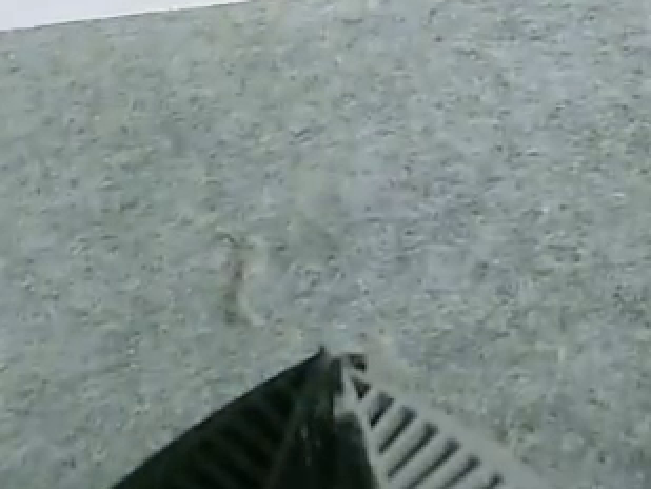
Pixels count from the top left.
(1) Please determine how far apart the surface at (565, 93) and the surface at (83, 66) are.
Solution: 213 mm
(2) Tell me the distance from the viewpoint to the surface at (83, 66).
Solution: 427 mm
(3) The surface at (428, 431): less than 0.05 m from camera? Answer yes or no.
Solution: No
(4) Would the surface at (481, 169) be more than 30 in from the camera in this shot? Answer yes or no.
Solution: No
